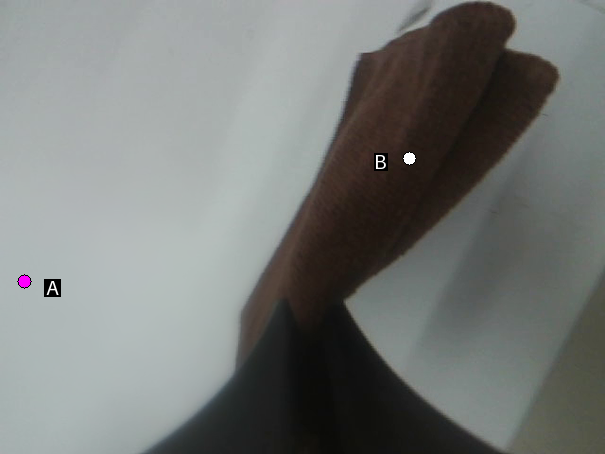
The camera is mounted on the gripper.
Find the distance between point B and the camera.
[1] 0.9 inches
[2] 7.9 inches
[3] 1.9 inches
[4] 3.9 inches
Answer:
4
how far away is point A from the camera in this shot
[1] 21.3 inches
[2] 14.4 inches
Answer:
2
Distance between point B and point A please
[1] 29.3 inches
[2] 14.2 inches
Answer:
2
